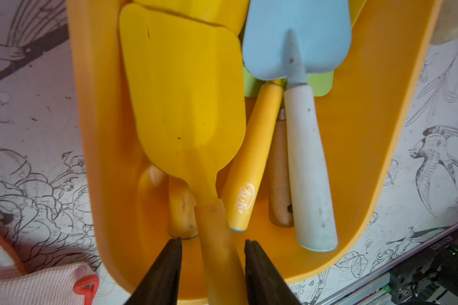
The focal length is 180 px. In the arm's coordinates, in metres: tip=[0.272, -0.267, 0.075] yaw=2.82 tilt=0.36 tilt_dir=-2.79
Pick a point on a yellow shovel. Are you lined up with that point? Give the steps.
Yellow shovel: pixel (182, 54)
Where the gripper would land: (213, 250)
Offset right in the image: about -0.009 m
Offset up in the image: about 0.095 m
Image right, in the arm's axes = (cos(yaw), sin(yaw)) = (cos(2.82), sin(2.82)) = (-0.949, 0.316)
Image up, in the arm's axes = (-sin(yaw), cos(yaw)) = (-0.316, -0.949)
Move = offset right * image right + offset up * image up = -0.009 * (-0.949, 0.316) + 0.095 * (-0.316, -0.949) = (-0.021, -0.093) m
Goal = tip + move = (0.272, -0.267) + (-0.021, -0.093) = (0.251, -0.360) m
Length of the move = sqrt((-0.021)^2 + (-0.093)^2) = 0.095 m
Lined up (within 0.02 m)? 0.095 >= 0.02, so no
